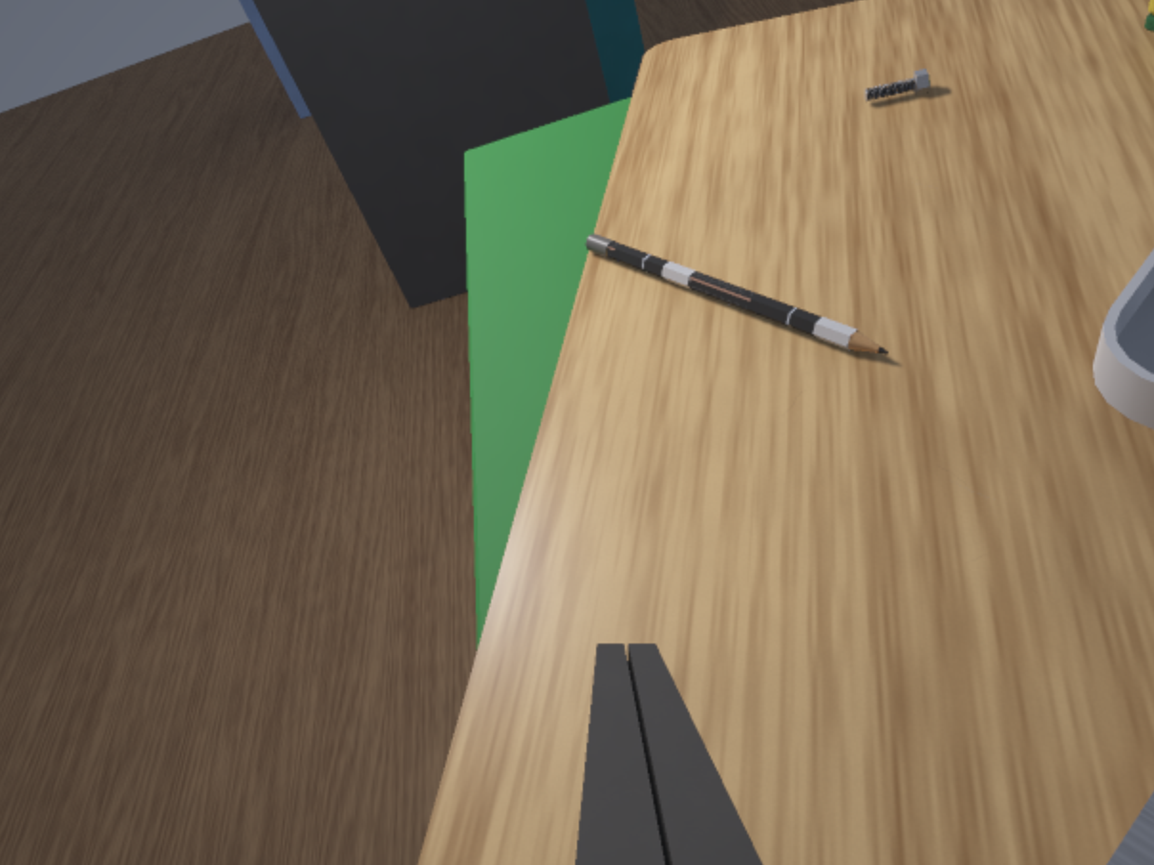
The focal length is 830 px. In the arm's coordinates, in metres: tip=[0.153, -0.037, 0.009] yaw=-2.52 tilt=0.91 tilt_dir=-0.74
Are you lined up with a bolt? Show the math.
Bolt: at (900, 86)
Spot straight below the gripper: (683, 796)
Error right in the image: about 0.129 m
Error up in the image: about 0.302 m
Image right, in the arm's axes = (cos(yaw), sin(yaw)) = (cos(-2.52), sin(-2.52)) = (-0.813, -0.582)
Image up, in the arm's axes = (-sin(yaw), cos(yaw)) = (0.582, -0.813)
Move = error right * image right + error up * image up = 0.129 * (-0.813, -0.582) + 0.302 * (0.582, -0.813) = (0.071, -0.321) m
Goal = tip + move = (0.153, -0.037) + (0.071, -0.321) = (0.224, -0.358) m
Length of the move = sqrt(0.071^2 + (-0.321)^2) = 0.329 m
Lined up (within 0.02 m)? 0.329 >= 0.02, so no
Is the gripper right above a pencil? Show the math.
Pencil: at (736, 295)
Spot straight below the gripper: (683, 796)
Error right in the image: about 0.038 m
Error up in the image: about 0.179 m
Image right, in the arm's axes = (cos(yaw), sin(yaw)) = (cos(-2.52), sin(-2.52)) = (-0.813, -0.582)
Image up, in the arm's axes = (-sin(yaw), cos(yaw)) = (0.582, -0.813)
Move = error right * image right + error up * image up = 0.038 * (-0.813, -0.582) + 0.179 * (0.582, -0.813) = (0.073, -0.168) m
Goal = tip + move = (0.153, -0.037) + (0.073, -0.168) = (0.226, -0.205) m
Length of the move = sqrt(0.073^2 + (-0.168)^2) = 0.183 m
Lined up (within 0.02 m)? 0.183 >= 0.02, so no
